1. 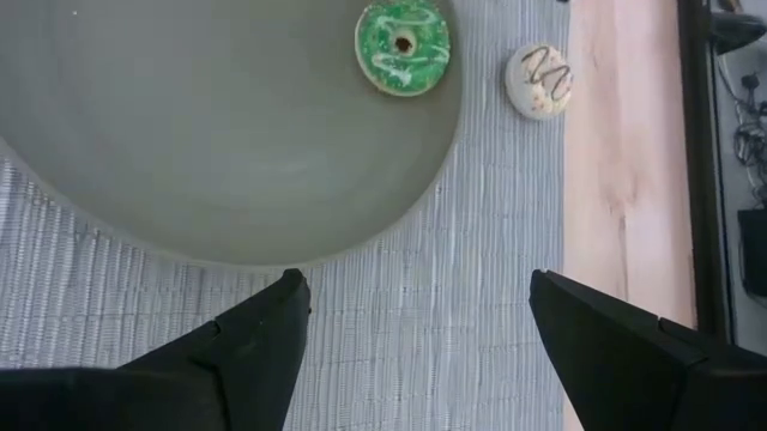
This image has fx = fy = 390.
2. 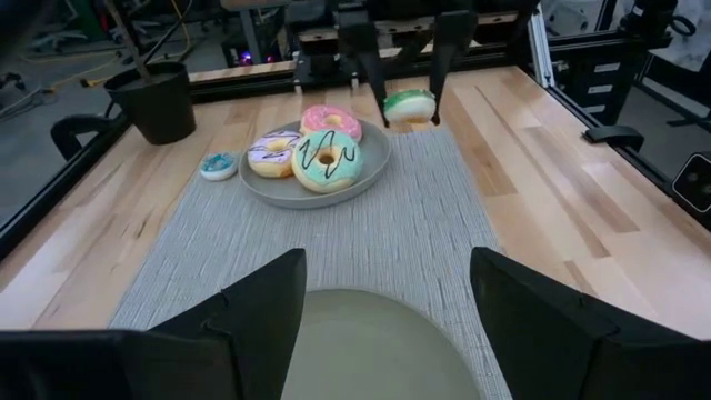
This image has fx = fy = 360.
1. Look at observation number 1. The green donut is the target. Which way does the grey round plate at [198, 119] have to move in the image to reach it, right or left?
right
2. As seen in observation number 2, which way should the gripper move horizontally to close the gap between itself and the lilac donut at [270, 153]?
left
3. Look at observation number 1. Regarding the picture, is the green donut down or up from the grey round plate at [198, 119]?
up
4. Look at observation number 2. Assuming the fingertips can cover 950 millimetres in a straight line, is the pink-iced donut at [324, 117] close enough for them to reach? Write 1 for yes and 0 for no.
1
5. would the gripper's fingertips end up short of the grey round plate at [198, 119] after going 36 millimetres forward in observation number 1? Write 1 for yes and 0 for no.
1
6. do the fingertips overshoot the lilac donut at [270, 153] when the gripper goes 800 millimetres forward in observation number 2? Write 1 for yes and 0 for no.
1
